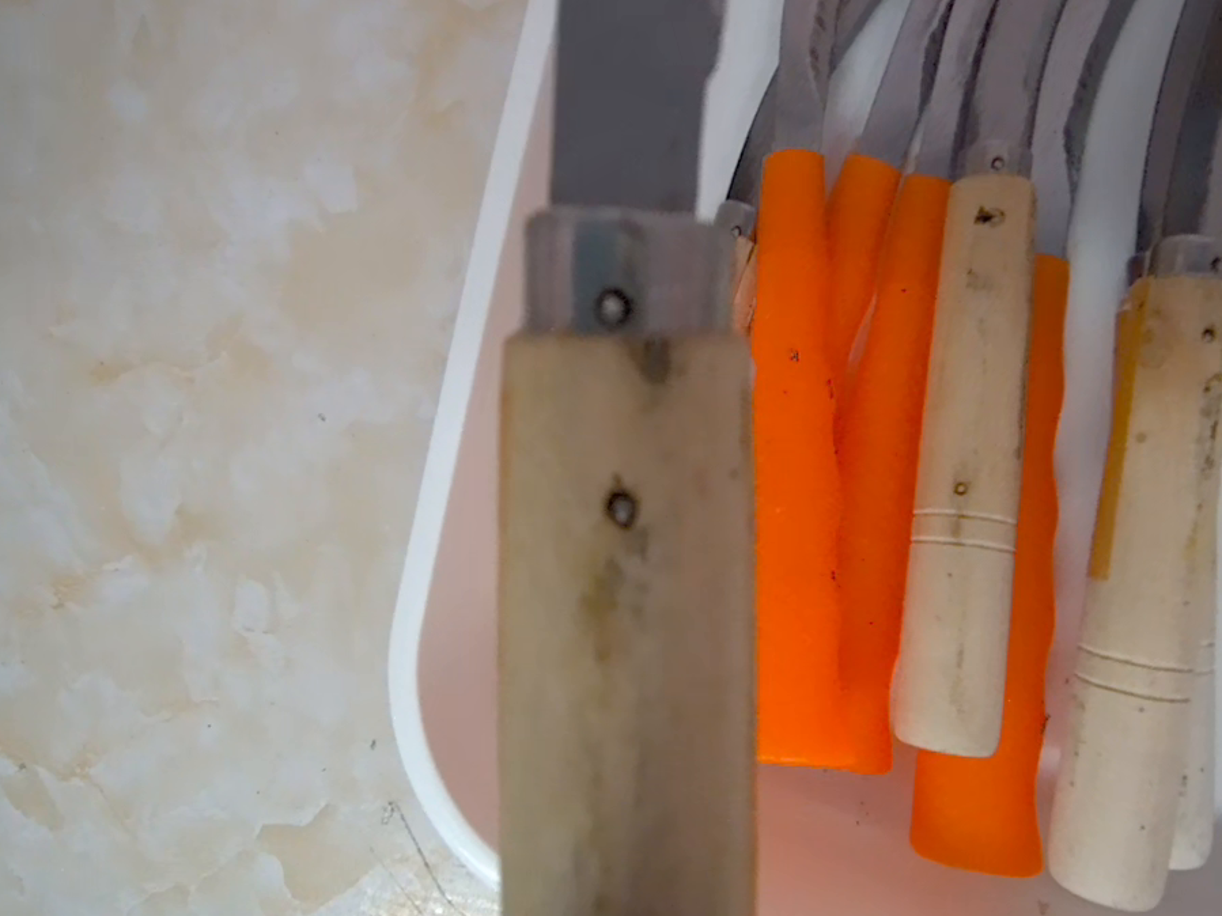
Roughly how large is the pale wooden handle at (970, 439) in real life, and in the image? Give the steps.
Actual span ≈ 12.9 cm
Edges: (943, 752), (993, 175)
Span in the image = √((993 − 943)² + (752 − 175)²) = 579 px
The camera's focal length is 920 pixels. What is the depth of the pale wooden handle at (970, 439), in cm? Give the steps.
Depth = focal length × actual span ÷ span in the image = 920 × 12.9 ÷ 579 = 20.5 cm
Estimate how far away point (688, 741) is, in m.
0.07
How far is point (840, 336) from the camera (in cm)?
24.0
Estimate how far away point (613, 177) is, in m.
0.07
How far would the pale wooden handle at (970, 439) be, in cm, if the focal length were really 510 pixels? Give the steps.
Depth = focal length × actual span ÷ span in the image = 510 × 12.9 ÷ 579 = 11.4 cm
